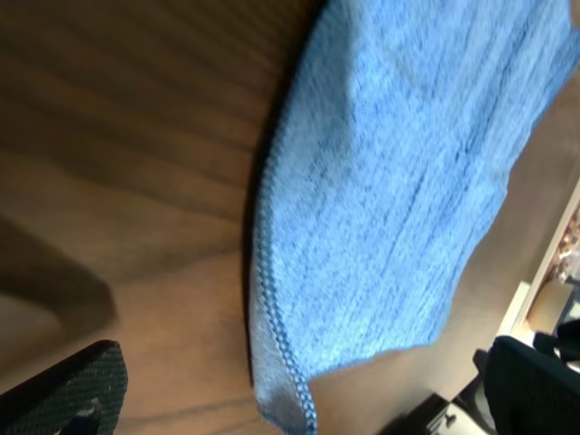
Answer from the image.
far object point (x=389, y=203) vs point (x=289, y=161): Point (x=389, y=203).
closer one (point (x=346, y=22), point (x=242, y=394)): Point (x=346, y=22).
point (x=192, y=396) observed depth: 14.3 cm.
